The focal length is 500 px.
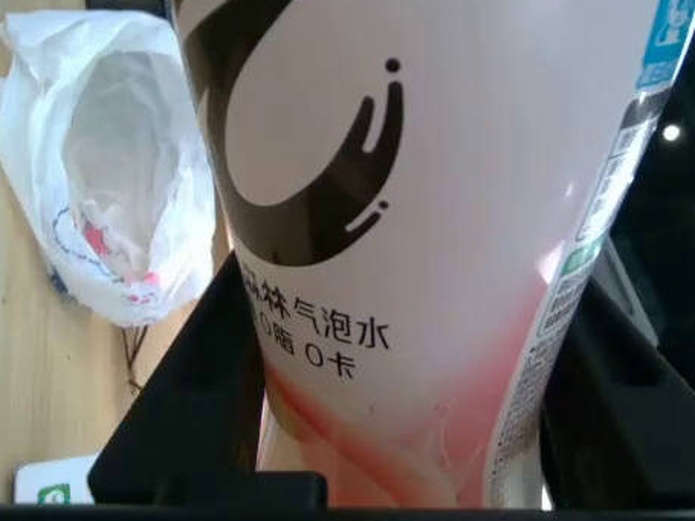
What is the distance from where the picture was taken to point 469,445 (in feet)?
0.271

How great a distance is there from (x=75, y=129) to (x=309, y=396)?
576mm

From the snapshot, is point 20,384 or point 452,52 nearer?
point 452,52

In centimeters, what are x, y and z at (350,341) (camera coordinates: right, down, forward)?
(0.1, 1.2, 7.3)

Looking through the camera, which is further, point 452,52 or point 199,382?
point 199,382

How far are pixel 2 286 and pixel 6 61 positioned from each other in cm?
17.6

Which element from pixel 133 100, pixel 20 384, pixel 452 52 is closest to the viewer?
pixel 452 52

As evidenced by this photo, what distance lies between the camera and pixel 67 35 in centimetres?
40.9

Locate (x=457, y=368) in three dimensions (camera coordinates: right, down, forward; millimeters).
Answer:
(16, 16, 74)

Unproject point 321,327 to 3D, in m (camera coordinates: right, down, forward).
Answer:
(-0.004, 0.010, 0.074)

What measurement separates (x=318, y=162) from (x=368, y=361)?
1.21 inches

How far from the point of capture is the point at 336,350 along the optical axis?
75 mm

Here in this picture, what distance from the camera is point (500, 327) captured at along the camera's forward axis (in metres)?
0.070

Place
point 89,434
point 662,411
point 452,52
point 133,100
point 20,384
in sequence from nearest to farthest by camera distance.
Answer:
1. point 452,52
2. point 662,411
3. point 20,384
4. point 89,434
5. point 133,100

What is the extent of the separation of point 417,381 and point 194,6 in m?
0.059

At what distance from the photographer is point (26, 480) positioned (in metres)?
0.309

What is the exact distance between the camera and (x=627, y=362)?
83 mm

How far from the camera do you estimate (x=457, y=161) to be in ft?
0.187

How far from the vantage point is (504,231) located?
0.203 ft

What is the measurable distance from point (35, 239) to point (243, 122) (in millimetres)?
424

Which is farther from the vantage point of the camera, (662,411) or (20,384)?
(20,384)

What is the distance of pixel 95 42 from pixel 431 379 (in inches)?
18.18

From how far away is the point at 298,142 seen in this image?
0.060 meters
